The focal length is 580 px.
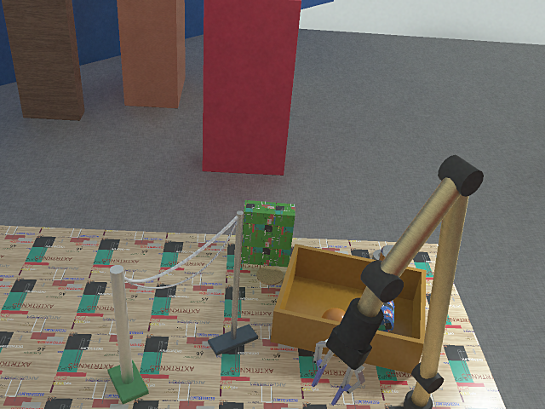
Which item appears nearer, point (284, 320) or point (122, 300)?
point (122, 300)

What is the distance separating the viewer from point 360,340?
1071 millimetres

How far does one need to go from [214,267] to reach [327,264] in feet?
1.185

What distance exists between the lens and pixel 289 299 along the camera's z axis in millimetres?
1766

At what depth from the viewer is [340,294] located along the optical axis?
1.802 meters

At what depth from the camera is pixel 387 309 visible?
164.8 centimetres

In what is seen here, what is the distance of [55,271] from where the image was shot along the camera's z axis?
179.4 cm

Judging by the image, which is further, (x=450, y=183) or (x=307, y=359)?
(x=307, y=359)

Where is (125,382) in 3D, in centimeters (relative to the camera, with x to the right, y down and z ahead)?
(-36.5, 44.1, 145.4)

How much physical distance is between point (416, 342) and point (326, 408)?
0.285 m

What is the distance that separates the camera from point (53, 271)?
70.58 inches

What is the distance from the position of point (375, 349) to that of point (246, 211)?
0.553 metres

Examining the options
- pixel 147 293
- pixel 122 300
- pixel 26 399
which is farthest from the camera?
pixel 147 293

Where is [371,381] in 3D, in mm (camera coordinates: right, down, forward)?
(262, 466, 1542)

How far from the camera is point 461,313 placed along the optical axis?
5.825 feet

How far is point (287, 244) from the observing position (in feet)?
6.027

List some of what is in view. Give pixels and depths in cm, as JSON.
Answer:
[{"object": "coaster", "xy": [269, 275], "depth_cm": 184.6}, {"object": "box", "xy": [267, 233], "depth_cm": 181.5}]

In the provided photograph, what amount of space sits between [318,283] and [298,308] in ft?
0.435
